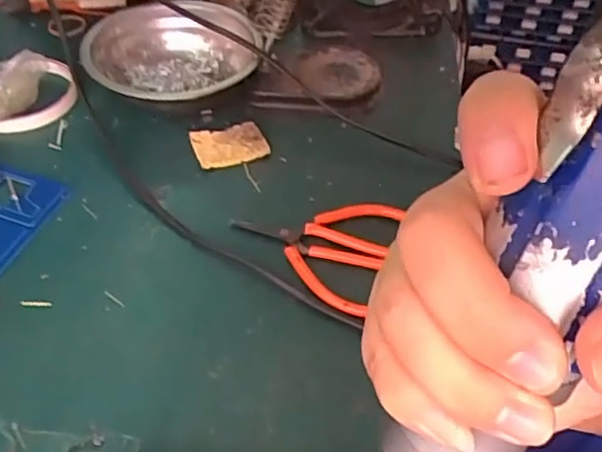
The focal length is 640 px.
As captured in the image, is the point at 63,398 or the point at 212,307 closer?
the point at 63,398

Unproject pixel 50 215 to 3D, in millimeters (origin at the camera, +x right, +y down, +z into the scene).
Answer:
(-155, -6, 389)

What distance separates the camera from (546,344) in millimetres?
145

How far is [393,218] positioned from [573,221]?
0.839 feet

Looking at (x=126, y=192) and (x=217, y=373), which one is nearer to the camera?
(x=217, y=373)

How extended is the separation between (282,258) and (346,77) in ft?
0.62

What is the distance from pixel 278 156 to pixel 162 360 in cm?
17.2

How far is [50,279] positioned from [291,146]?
18.4cm

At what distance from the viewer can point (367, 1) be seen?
20.91 inches

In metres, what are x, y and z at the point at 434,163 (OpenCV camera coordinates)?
(0.092, -0.043, 0.445)

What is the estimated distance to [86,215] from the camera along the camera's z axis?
0.39m

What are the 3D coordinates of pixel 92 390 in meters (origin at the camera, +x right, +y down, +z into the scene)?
(-0.102, 0.081, 0.309)

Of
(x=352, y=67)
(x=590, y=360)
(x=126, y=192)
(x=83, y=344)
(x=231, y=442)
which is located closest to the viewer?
(x=590, y=360)

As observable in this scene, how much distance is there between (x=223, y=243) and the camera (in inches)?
14.91

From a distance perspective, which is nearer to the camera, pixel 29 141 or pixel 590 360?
pixel 590 360

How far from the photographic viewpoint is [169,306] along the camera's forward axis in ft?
1.14

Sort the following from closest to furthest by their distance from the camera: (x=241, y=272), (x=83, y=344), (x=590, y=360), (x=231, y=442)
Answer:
(x=590, y=360), (x=231, y=442), (x=83, y=344), (x=241, y=272)

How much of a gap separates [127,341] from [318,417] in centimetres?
10.7

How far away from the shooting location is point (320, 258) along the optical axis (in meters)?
0.38

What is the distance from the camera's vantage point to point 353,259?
1.224 feet

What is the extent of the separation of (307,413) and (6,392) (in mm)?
147

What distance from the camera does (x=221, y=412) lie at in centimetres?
30.6

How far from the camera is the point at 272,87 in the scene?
0.47 meters
